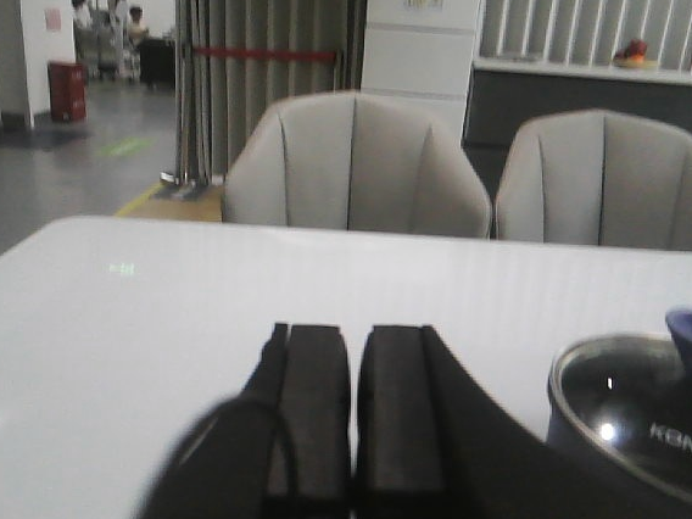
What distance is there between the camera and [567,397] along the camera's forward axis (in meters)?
0.350

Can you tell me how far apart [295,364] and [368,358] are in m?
0.013

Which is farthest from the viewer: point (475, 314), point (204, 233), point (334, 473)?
point (204, 233)

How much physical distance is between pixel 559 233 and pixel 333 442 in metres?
1.147

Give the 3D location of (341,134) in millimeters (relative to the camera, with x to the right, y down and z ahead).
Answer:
(-8, -240, 1138)

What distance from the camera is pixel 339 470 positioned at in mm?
81

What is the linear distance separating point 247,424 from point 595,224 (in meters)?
1.201

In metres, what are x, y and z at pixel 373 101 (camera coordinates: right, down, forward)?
(0.054, -0.309, 1.153)

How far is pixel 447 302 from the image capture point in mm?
671

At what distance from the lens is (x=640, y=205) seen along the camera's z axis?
3.753 feet

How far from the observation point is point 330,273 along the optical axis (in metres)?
0.726

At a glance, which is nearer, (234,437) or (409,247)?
(234,437)

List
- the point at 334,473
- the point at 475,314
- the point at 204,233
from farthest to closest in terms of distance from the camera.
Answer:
the point at 204,233 > the point at 475,314 > the point at 334,473

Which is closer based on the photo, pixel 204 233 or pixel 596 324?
pixel 596 324

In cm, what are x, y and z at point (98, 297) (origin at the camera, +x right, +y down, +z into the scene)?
(-25.4, 3.9, 62.4)

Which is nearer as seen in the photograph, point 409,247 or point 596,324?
point 596,324

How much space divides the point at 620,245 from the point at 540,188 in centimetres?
20.0

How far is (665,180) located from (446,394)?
1210 mm

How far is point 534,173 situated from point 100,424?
35.52 inches

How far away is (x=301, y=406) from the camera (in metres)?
0.090

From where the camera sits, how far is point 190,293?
2.130 feet

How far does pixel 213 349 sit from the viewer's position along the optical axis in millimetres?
546

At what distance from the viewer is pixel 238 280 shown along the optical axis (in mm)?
688
